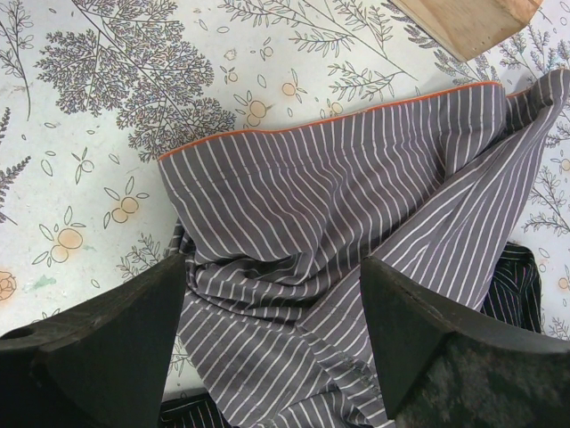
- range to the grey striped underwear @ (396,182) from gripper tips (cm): 13
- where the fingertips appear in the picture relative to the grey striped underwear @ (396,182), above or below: below
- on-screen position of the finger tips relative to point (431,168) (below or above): below
